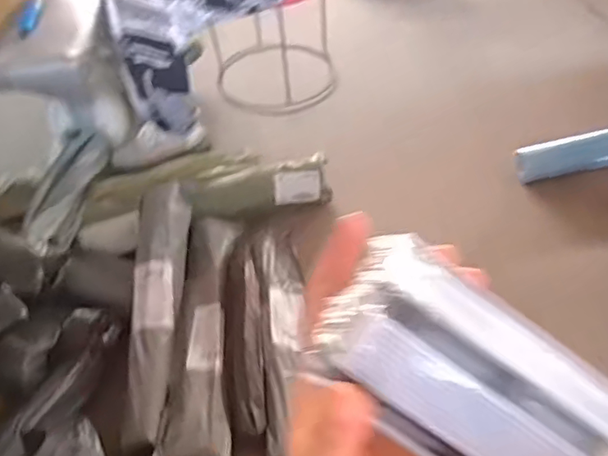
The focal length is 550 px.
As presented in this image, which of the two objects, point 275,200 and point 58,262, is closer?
point 58,262

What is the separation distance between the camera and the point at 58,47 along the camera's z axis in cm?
152.8

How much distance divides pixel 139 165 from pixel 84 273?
1.540ft

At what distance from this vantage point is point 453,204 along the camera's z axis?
170.3 centimetres

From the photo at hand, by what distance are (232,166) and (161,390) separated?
575 millimetres

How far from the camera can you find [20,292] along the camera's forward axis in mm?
915

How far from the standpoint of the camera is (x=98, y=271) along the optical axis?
3.607ft

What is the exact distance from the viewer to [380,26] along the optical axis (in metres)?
2.092

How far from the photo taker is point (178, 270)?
1032 mm

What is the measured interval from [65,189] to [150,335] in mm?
419

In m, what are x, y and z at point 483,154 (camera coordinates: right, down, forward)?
(0.608, -0.247, 1.851)

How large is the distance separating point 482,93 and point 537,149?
712 millimetres

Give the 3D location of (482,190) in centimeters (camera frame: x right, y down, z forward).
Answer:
(54.8, -11.4, 167.9)

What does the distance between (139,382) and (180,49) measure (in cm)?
72.9

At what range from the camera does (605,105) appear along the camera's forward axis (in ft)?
5.641

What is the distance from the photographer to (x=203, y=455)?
817mm

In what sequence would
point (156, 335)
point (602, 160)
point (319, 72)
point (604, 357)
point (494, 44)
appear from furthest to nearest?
point (494, 44), point (319, 72), point (602, 160), point (604, 357), point (156, 335)

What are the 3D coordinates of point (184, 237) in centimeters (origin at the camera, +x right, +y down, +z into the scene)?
(-23.5, 1.9, 108.5)

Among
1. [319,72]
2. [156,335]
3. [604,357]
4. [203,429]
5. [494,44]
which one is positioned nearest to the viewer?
[203,429]

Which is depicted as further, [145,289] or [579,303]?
[579,303]

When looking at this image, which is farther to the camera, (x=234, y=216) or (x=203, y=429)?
(x=234, y=216)

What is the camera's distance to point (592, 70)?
176.9 cm

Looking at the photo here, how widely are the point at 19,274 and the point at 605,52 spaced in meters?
1.781
